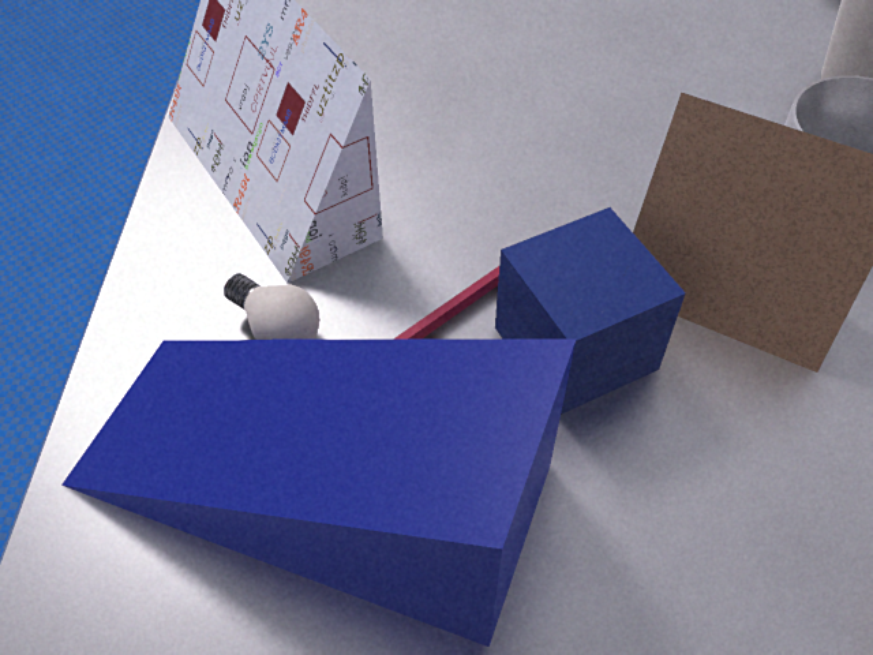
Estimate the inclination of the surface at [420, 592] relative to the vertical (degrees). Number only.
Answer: 0
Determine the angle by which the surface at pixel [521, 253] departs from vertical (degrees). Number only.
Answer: 90
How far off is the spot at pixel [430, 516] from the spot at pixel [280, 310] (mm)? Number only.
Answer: 140
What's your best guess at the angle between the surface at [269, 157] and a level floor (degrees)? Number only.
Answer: 61
